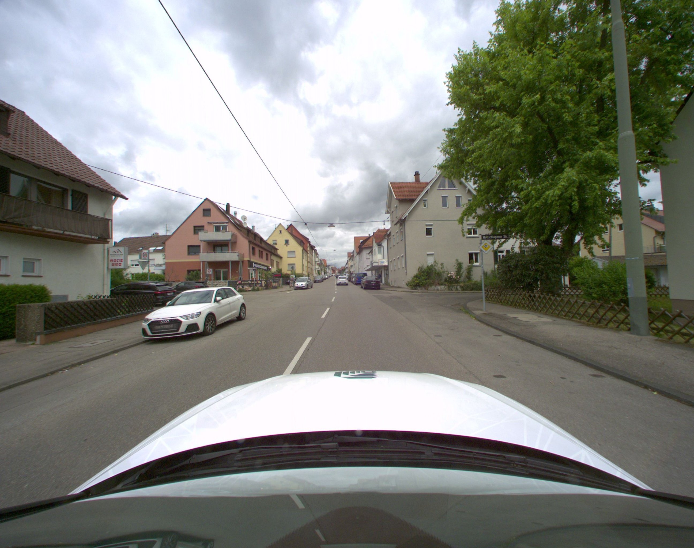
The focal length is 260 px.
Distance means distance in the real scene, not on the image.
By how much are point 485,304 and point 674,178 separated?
8.19 meters

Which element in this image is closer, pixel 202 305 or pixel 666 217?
pixel 202 305

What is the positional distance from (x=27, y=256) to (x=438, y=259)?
88.3 feet

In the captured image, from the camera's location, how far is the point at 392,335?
21.5 feet

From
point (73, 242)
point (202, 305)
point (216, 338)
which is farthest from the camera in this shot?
point (73, 242)

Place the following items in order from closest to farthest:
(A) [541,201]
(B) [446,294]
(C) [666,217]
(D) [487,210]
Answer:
1. (A) [541,201]
2. (C) [666,217]
3. (D) [487,210]
4. (B) [446,294]

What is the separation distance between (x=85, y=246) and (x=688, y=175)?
2505cm

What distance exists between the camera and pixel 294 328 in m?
7.61

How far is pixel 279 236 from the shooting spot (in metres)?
59.8

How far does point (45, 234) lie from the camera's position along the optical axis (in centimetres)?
996

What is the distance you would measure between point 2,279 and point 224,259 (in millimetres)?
25868

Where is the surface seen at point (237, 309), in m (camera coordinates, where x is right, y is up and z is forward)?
(-4.34, -1.40, 9.86)

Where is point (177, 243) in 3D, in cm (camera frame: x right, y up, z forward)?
(-2442, 399, 3642)

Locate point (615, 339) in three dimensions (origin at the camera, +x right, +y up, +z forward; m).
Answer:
(5.55, -1.40, 5.46)

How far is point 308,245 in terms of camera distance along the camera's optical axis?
250 feet

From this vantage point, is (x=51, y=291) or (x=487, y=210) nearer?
(x=51, y=291)

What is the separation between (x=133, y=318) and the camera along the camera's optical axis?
34.6ft

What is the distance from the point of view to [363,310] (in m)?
11.3

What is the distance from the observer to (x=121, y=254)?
517 inches

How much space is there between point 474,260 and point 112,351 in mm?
27659

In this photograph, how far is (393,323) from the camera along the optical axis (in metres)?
8.27

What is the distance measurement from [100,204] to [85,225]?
2351 mm

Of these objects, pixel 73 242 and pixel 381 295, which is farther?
pixel 381 295
